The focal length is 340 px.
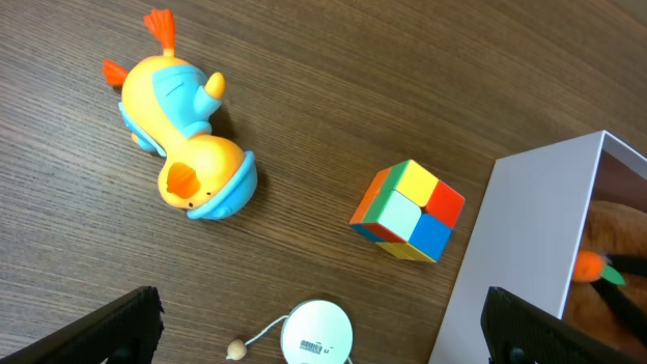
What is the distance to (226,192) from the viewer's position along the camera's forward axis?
189mm

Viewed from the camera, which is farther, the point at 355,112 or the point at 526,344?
the point at 355,112

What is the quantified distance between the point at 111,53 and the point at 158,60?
0.065m

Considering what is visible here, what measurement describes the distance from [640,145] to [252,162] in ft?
1.390

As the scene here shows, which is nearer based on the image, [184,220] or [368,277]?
[184,220]

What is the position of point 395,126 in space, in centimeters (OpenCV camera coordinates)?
(6.0, -4.7, 28.1)

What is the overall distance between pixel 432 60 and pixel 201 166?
0.748ft

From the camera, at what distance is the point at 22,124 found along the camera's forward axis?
0.206 meters

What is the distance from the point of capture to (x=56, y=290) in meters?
0.197

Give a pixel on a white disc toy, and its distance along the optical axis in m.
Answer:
[317,334], 0.226 m

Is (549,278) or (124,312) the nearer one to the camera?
(124,312)

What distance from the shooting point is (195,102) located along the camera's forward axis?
0.629 ft

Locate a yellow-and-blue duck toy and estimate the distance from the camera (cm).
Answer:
[188, 132], 19.0 cm

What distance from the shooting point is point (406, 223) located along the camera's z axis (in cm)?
21.4

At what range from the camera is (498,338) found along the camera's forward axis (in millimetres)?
86

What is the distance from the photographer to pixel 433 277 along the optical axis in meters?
0.268

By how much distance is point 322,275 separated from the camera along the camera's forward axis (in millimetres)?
243

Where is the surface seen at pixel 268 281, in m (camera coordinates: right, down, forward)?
(-0.038, 0.069, 0.232)

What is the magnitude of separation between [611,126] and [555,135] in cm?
8.4
